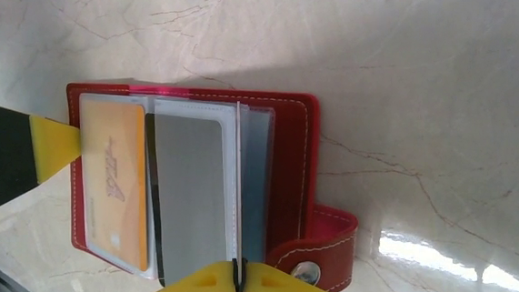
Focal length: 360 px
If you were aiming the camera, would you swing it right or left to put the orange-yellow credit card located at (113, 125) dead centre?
left
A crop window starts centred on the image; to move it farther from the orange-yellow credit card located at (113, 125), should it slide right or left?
right
